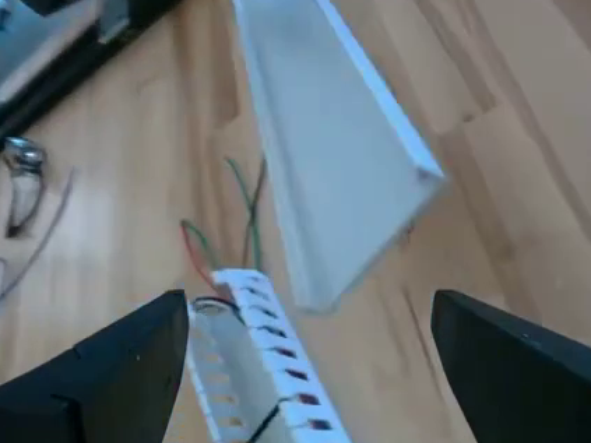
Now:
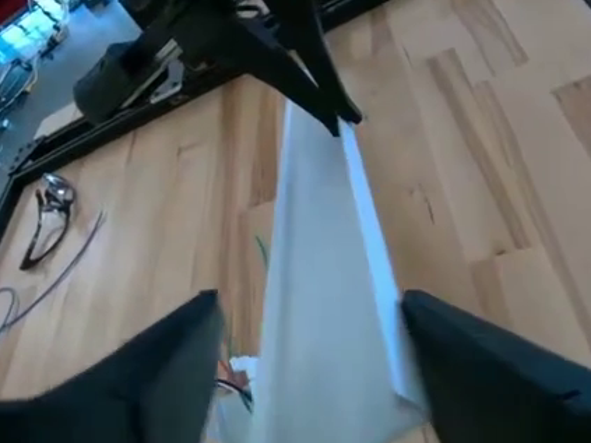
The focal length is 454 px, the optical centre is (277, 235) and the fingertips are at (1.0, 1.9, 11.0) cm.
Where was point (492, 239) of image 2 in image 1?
[458, 108]
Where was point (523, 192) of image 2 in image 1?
[485, 52]
